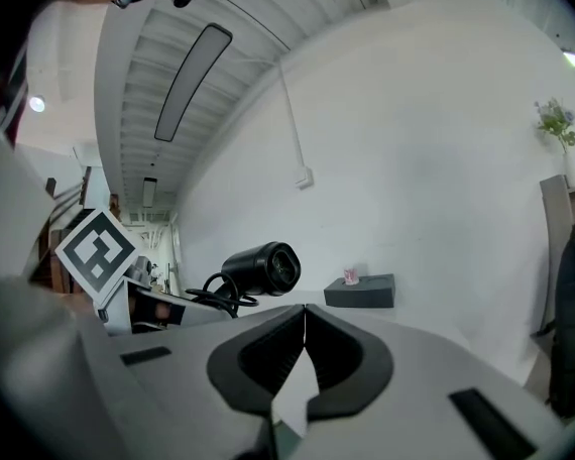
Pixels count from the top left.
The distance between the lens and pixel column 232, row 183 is 121 cm.
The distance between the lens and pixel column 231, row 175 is 122 cm.
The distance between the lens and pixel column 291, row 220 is 81 cm.
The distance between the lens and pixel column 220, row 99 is 124 cm.
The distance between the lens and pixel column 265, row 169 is 94 cm.
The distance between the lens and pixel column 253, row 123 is 104 cm.
